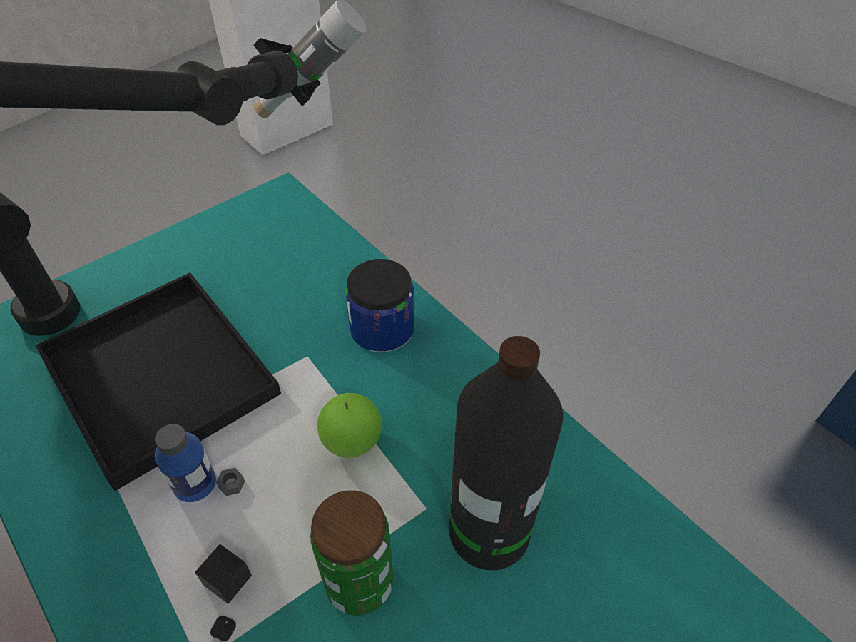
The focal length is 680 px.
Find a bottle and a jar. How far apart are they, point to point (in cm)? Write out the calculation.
Bottle: at (320, 49), depth ≈ 103.6 cm
Jar: at (353, 551), depth ≈ 57.8 cm
Difference across the image ≈ 61.9 cm
Depth difference = 103.6 - 57.8 = 45.8 cm
Total distance = √(difference across the image² + depth difference²) = √(61.9² + 45.8²) = 77.0 cm
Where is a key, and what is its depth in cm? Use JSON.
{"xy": [222, 629], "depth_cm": 66.6}
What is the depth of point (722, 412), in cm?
192.8
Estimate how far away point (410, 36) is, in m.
3.399
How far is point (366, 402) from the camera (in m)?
0.772
